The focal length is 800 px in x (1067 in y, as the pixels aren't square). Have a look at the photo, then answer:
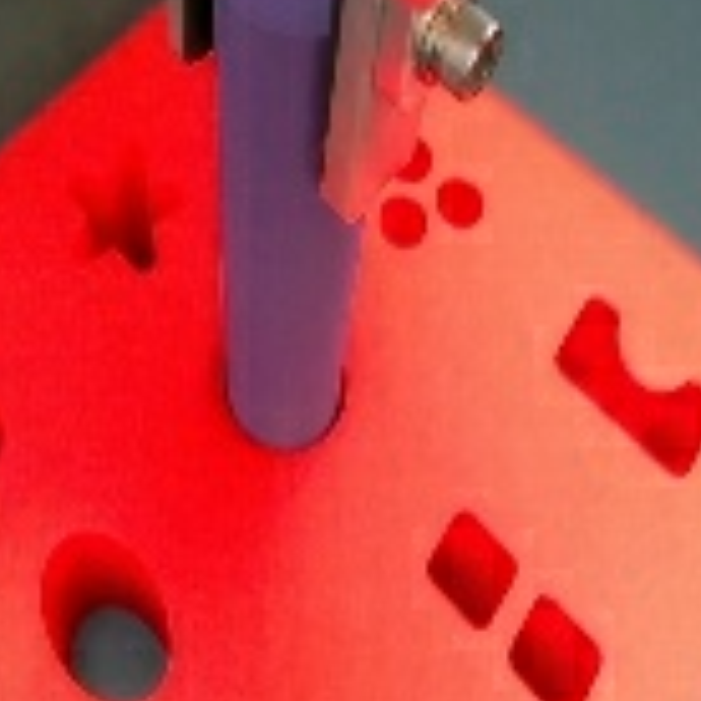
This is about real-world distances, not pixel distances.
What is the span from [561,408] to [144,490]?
118mm

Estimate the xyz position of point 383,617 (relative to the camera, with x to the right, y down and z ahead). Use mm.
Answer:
(8, 50, 208)

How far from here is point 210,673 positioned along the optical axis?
0.196 meters

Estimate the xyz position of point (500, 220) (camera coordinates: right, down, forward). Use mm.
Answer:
(47, -31, 261)

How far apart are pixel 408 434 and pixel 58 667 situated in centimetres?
10.3

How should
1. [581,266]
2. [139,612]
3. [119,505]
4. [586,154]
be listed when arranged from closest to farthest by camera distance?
1. [119,505]
2. [139,612]
3. [581,266]
4. [586,154]

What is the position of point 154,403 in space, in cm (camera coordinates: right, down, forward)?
(-5.5, 1.1, 21.9)

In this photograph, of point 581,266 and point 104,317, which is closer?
point 104,317

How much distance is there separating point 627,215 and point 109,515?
0.579 feet

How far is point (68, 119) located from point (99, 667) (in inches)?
5.16

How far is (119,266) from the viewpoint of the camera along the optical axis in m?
0.234

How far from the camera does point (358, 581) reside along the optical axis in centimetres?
21.0

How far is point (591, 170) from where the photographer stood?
34.2 cm

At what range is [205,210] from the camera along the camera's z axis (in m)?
0.246

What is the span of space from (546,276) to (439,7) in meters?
0.157

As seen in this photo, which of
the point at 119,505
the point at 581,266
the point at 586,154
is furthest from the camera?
the point at 586,154

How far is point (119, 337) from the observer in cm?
22.5

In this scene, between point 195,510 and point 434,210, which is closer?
point 195,510

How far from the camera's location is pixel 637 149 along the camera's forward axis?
0.349 m

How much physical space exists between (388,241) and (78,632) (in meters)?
0.132

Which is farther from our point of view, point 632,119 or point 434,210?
point 632,119

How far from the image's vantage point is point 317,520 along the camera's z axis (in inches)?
8.44

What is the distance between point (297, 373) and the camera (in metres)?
0.193
